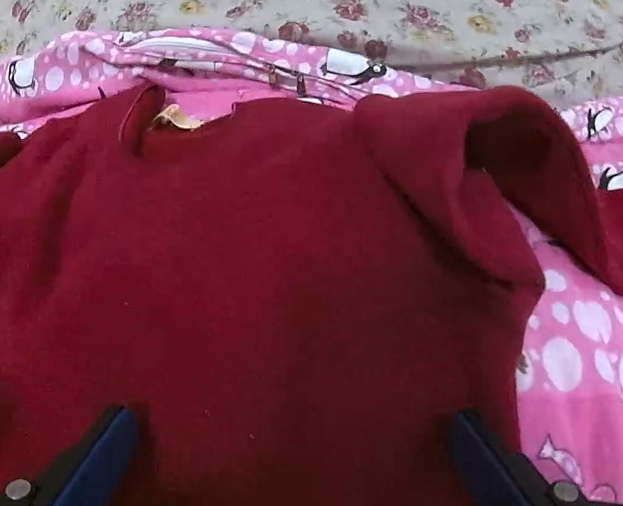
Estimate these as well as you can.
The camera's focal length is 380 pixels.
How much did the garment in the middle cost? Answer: Can't tell from the photo.
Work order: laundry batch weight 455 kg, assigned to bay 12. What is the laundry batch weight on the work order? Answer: The laundry batch weight is 455 kg.
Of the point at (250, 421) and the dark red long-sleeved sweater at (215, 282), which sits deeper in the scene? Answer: It would be the dark red long-sleeved sweater at (215, 282).
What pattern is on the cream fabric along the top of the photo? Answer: Small flowers.
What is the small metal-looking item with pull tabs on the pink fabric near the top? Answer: It is a zipper.
